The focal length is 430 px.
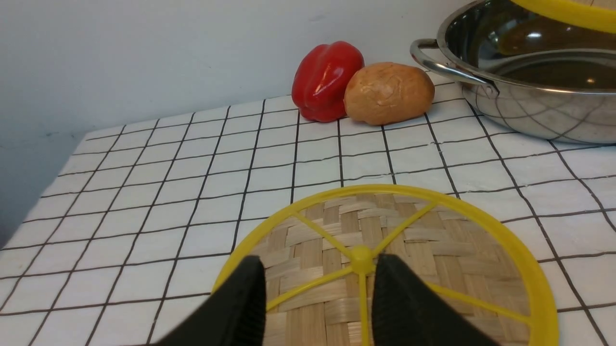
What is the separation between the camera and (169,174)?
18.59 inches

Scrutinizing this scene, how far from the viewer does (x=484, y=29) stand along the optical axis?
1.674 feet

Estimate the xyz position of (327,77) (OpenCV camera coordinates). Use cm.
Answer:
(1.9, -11.0, 47.1)

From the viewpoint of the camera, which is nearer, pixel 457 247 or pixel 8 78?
pixel 457 247

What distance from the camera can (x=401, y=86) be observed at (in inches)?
17.41

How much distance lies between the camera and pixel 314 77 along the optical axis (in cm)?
47.6

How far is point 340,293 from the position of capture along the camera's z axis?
291 millimetres

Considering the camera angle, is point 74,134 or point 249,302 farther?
point 74,134

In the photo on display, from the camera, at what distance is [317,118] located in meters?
0.502

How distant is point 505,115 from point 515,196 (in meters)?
0.088

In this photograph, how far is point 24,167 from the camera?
2.062 ft

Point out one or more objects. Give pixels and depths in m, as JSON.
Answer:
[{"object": "flat woven-bamboo lid", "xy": [433, 250], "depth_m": 0.303}, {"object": "shiny steel pot", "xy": [530, 110], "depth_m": 0.378}]

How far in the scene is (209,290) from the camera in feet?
1.085

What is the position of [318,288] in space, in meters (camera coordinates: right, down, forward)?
(0.006, 0.075, 0.298)

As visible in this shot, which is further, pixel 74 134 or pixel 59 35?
pixel 74 134

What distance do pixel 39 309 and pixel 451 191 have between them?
0.349 meters

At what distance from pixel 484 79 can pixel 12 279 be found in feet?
1.460

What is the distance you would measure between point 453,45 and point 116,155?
405 mm
